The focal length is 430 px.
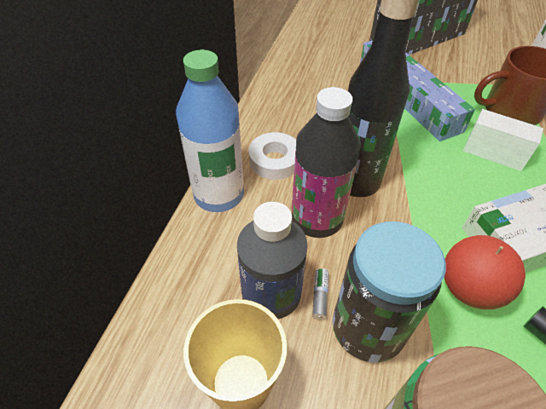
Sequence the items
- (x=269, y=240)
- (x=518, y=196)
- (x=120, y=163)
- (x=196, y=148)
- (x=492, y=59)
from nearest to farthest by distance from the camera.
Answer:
1. (x=269, y=240)
2. (x=196, y=148)
3. (x=518, y=196)
4. (x=492, y=59)
5. (x=120, y=163)

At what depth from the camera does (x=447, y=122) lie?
0.55 m

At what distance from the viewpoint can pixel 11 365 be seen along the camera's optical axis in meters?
0.71

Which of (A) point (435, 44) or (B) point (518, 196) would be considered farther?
(A) point (435, 44)

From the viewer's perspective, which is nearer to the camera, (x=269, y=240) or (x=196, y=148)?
(x=269, y=240)

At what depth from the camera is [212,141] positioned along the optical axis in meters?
0.41

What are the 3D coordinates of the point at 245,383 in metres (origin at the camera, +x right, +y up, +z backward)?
(-0.024, -0.157, -0.373)

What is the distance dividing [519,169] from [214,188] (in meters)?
0.39

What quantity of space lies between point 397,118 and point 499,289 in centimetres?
18.6

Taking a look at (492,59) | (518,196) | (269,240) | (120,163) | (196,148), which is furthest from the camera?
(120,163)

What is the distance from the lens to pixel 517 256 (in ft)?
1.29

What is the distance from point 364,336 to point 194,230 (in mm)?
224

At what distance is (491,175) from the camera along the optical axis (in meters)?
0.54

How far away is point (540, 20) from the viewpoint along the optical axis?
792 millimetres

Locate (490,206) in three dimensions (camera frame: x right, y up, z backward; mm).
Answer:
(232, -2, -455)

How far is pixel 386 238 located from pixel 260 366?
16.6 centimetres

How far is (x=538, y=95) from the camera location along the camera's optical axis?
558 mm

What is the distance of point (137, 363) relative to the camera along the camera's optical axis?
0.39 m

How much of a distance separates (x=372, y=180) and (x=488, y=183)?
0.16m

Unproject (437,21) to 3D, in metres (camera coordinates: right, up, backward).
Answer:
(0.266, 0.296, -0.691)

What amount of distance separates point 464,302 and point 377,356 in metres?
0.10

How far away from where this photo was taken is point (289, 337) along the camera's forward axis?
0.40m
